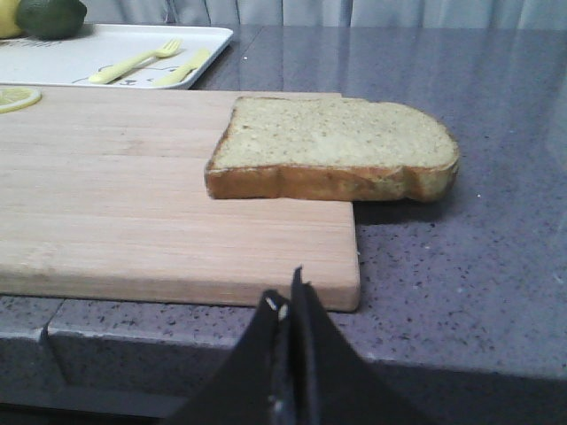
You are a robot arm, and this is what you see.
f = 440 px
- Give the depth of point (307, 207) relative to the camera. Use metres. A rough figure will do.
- That's 0.23 m.
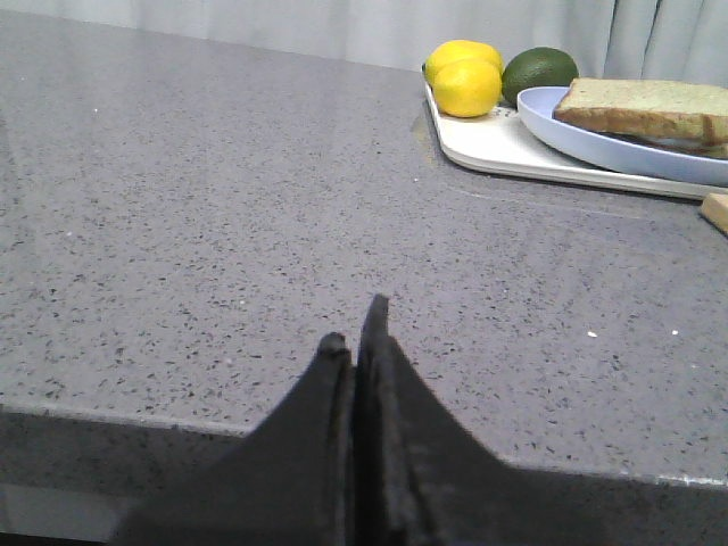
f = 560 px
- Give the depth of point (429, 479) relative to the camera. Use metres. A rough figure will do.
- That's 0.07 m.
